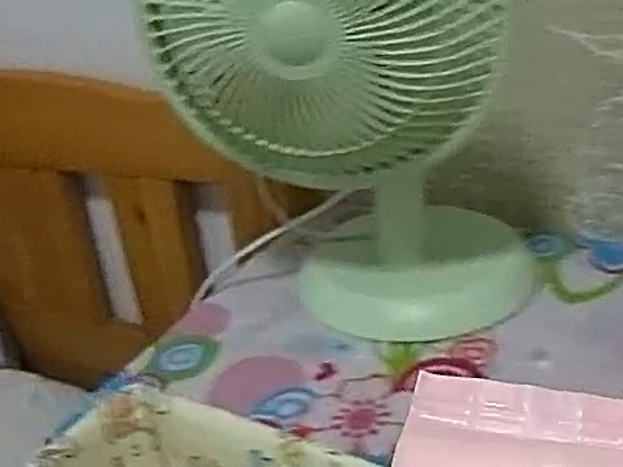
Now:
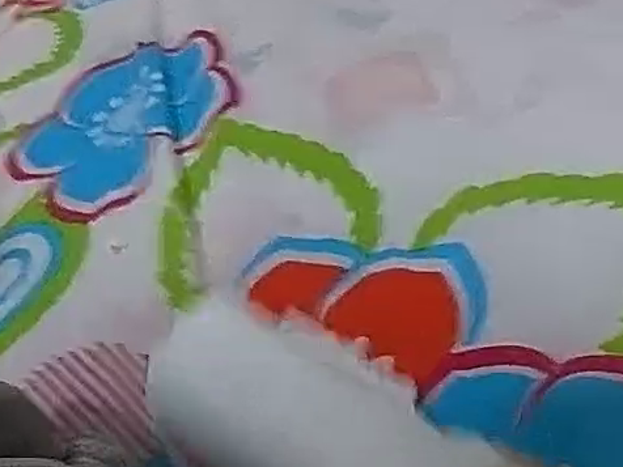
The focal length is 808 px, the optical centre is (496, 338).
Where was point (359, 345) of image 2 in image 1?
out of view
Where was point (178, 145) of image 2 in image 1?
out of view
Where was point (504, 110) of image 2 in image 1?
out of view
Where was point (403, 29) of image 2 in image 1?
out of view
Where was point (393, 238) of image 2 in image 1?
out of view
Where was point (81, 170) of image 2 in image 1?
out of view
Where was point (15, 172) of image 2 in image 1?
out of view
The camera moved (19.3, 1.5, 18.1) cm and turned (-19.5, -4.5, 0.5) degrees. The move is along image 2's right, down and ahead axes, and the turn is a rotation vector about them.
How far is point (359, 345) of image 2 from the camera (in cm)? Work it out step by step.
Same point in image 1: out of view, so can't triangulate
Depth ≈ 15.5 cm
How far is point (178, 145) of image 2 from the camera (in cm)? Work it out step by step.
Same point in image 1: out of view, so can't triangulate
Depth ≈ 20.1 cm
